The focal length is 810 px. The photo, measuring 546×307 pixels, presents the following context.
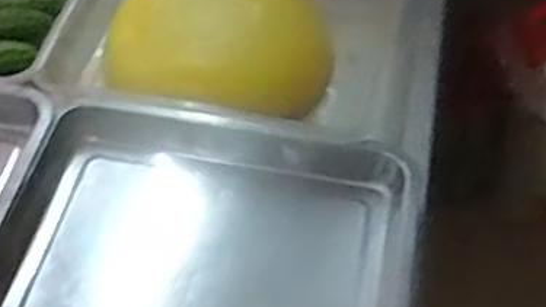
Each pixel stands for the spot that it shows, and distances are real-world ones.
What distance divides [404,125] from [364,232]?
0.131 m

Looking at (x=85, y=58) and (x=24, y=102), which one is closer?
(x=24, y=102)

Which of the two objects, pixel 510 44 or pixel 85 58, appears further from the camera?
pixel 510 44

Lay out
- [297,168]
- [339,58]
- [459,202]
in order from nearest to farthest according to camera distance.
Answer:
[297,168] < [339,58] < [459,202]

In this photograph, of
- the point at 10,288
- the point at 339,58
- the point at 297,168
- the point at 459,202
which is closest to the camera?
the point at 10,288

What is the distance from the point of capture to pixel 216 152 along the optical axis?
2.569 ft

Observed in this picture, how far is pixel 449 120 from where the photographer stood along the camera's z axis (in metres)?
1.477

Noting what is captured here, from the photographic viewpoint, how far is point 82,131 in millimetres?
789

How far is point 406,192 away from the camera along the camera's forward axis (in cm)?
74.9

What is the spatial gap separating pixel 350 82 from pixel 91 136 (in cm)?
28.0

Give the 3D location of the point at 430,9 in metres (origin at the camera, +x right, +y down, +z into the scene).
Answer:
(0.177, -0.163, 0.925)

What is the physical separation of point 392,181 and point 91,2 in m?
0.414

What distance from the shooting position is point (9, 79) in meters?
0.791

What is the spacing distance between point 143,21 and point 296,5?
176 millimetres

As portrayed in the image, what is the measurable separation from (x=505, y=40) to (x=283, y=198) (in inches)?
39.18

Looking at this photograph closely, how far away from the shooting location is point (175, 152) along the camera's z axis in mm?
787

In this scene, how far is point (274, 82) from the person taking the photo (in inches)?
33.74

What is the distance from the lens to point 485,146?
1503 mm

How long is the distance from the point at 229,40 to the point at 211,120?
117 mm

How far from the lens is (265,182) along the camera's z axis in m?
0.791

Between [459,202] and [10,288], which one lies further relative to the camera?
[459,202]

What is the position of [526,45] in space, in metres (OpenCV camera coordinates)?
(0.498, -0.214, 1.634)

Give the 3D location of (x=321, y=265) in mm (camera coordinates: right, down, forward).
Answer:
(41, 96, 712)
